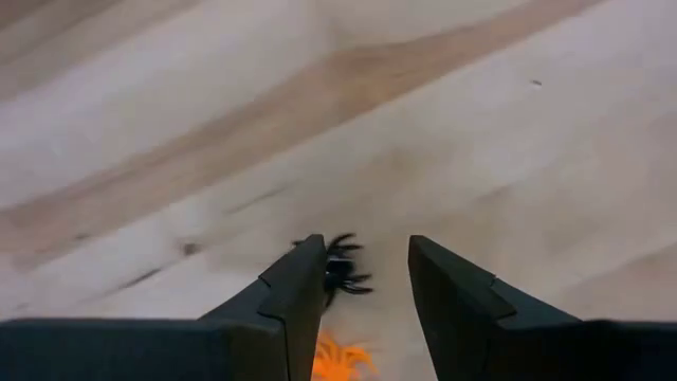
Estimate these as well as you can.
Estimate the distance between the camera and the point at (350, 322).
Close to 124 millimeters.
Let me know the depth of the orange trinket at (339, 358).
Roughly 126 millimeters from the viewpoint.
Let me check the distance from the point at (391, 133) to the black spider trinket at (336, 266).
Roughly 50 millimeters.
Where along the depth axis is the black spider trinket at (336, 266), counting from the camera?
122 millimeters or so.
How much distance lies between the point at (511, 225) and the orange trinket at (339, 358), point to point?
It's about 79 millimeters.
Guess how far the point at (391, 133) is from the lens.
The depth is 116 millimeters.
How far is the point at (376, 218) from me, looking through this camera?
Close to 120 millimeters.
